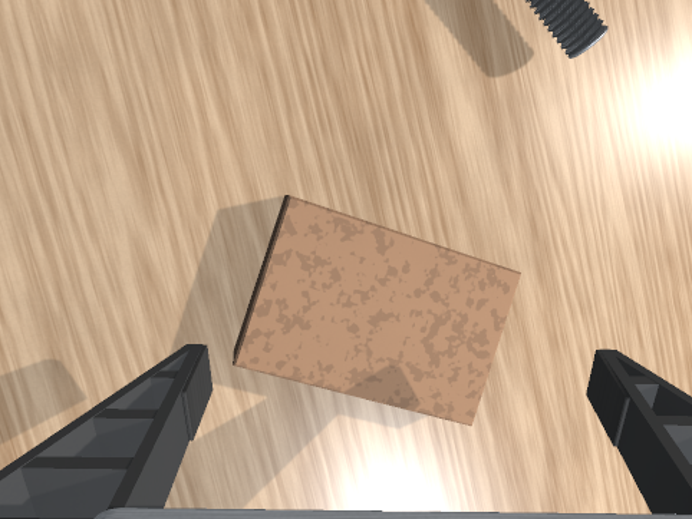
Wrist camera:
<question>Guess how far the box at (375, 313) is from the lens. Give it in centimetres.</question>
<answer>Roughly 18.0 centimetres.</answer>
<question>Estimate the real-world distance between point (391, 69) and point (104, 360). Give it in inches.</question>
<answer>Roughly 5.5 inches in a straight line.</answer>
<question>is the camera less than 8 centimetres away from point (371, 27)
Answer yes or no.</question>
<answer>No</answer>
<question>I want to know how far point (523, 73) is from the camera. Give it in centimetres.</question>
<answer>I'd estimate 20.1 centimetres.</answer>
